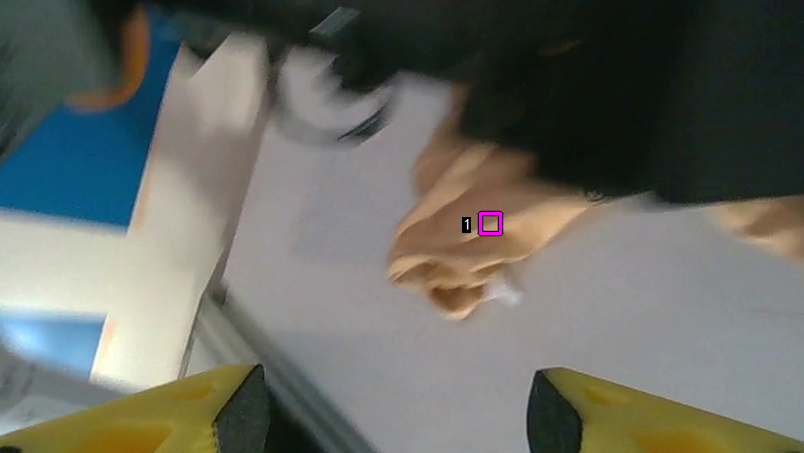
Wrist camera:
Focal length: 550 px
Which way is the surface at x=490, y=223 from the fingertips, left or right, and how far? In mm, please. right 63 millimeters
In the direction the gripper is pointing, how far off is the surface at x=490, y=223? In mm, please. 251 millimeters
